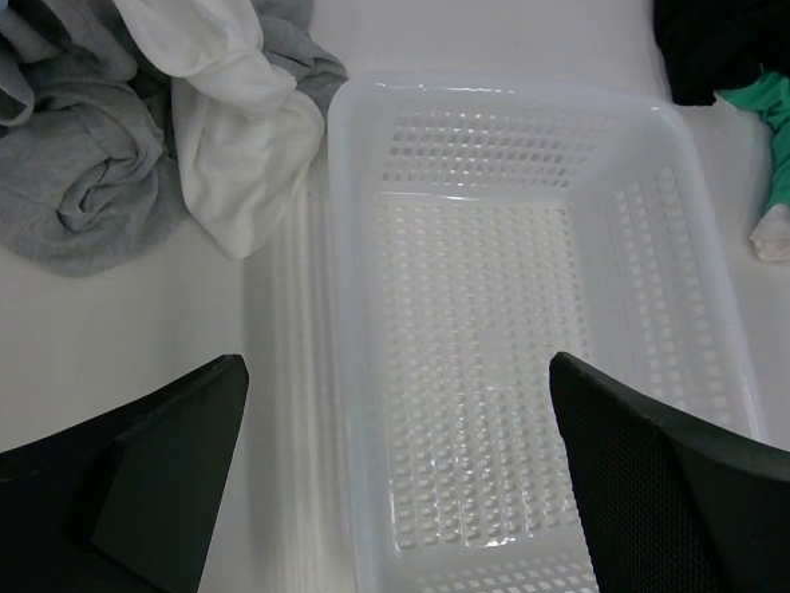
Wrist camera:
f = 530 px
Is the hand placed to the left of the grey garment at x=75, y=188? Answer yes or no. No.
Which direction, right or left, would a robot push the white plastic basket at x=521, y=221 to get it to the grey garment at x=75, y=188? Left.
Would a 0.4 m advance along the gripper axis move the fingertips beyond the level of the white plastic basket at x=521, y=221? Answer yes or no. Yes.
Moving the gripper 0.1 m ahead, are its fingertips carried past the grey garment at x=75, y=188? Answer yes or no. No.
